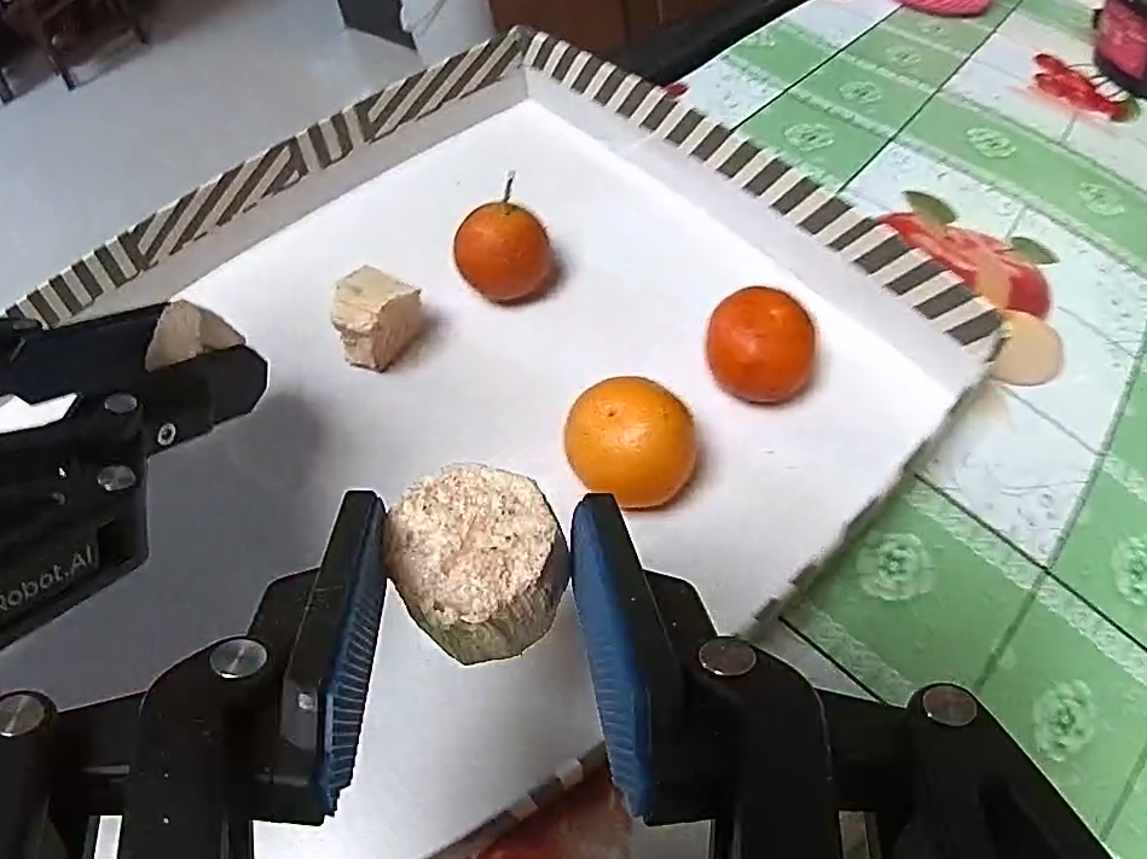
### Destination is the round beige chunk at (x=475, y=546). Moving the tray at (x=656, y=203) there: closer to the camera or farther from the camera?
Closer

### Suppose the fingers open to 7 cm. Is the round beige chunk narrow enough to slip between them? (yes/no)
Yes

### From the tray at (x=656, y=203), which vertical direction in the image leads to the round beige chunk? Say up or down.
Down

